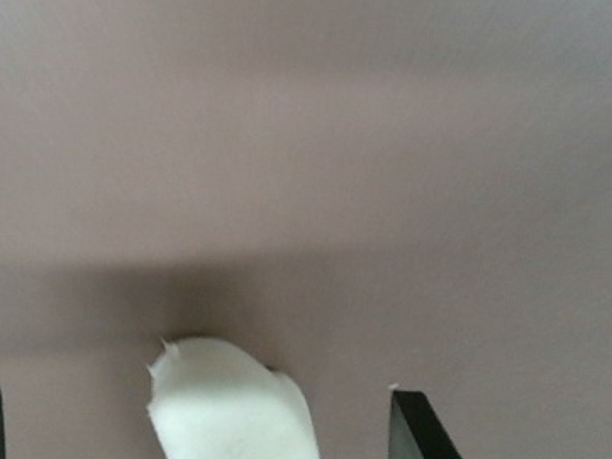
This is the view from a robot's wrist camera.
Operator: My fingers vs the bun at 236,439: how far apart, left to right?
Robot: right 1.0 centimeters
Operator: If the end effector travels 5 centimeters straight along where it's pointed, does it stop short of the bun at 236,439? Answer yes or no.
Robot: no
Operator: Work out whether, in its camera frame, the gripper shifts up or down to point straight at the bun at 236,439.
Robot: down
